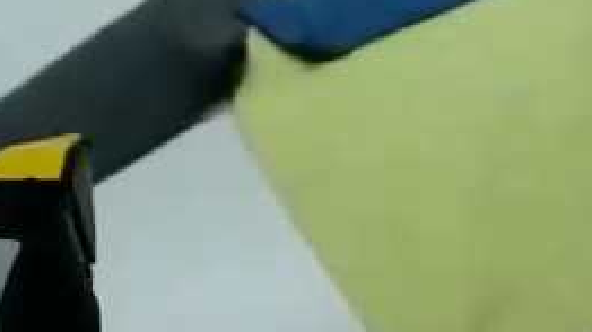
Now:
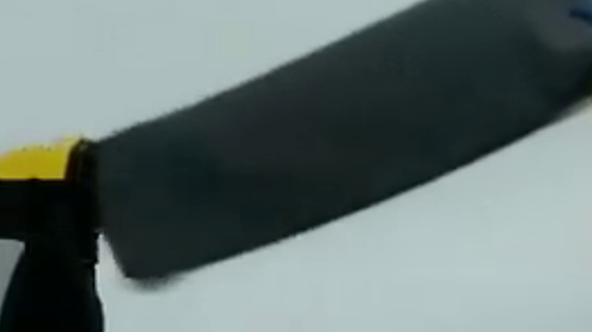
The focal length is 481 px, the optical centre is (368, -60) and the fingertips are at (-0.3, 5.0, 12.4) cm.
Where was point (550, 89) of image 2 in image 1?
[187, 98]
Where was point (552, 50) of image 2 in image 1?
[193, 60]
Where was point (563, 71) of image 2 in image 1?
[198, 78]
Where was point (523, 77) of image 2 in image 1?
[165, 90]
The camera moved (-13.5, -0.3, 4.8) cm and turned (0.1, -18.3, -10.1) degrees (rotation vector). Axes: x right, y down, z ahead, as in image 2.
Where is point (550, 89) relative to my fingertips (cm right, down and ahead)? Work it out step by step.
In image 1: (187, 98)
Lens distortion: too large to triangulate
Depth by eye ≈ 25.1 cm
Right of the camera ≈ 10.4 cm
Down from the camera ≈ 8.5 cm
From the fingertips = (right, down, depth) - fingertips = (10.4, 8.5, 25.1) - (-0.3, 5.0, 12.4) = (10.7, 3.5, 12.7) cm
Would the fingertips close on that exact spot? no
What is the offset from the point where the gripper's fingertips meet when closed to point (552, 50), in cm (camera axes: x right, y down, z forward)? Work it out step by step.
In image 1: (193, 60)
Lens distortion: too large to triangulate
Depth by eye ≈ 27.8 cm
Right of the camera ≈ 11.4 cm
Down from the camera ≈ 6.8 cm
From the fingertips = (right, down, depth) - fingertips = (11.4, 6.8, 27.8) - (-0.3, 5.0, 12.4) = (11.7, 1.8, 15.4) cm
Would the fingertips close on that exact spot? no
